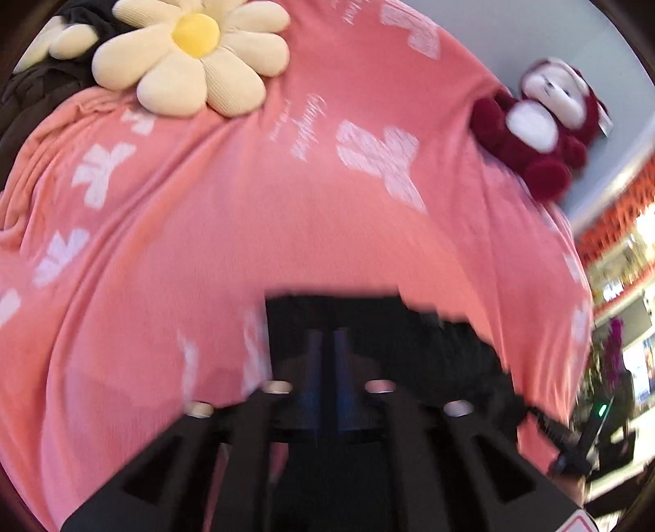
Operator: Where along the depth axis is the point at (363, 292), counting from the camera (cm)?
Robot: About 26.2 centimeters from the camera.
Operator: Where along the depth axis is the point at (253, 350), counting from the camera (cm)?
Robot: About 19.9 centimeters from the camera.
Operator: Where along the depth axis is the point at (418, 148), counting from the camera (cm)?
Robot: About 58.8 centimeters from the camera.
Operator: Where along the depth axis is the point at (233, 327), counting from the camera (cm)?
Robot: About 20.3 centimeters from the camera.
Operator: Where along the depth axis is the point at (462, 117), counting from the camera (cm)?
Robot: About 59.7 centimeters from the camera.
Operator: Where along the depth axis is the point at (168, 182), counting from the camera (cm)?
Robot: About 26.4 centimeters from the camera.
Operator: How far is the point at (458, 180) from me, looking through this camera (cm)?
Robot: 59.4 centimeters or so.
